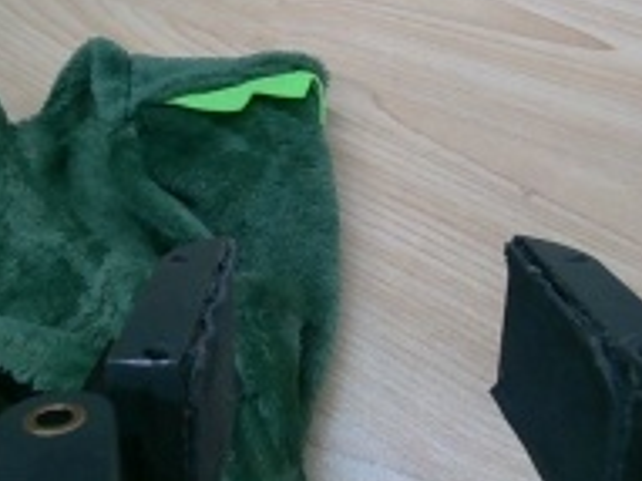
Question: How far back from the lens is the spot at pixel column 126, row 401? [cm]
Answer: 7.1

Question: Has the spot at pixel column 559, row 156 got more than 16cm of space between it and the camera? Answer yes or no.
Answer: Yes.

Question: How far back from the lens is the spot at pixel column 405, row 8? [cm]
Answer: 24.7

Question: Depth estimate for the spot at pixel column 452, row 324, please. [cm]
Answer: 18.0

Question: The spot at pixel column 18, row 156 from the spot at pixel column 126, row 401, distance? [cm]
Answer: 15.2

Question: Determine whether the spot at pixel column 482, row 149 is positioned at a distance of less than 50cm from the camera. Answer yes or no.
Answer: Yes.

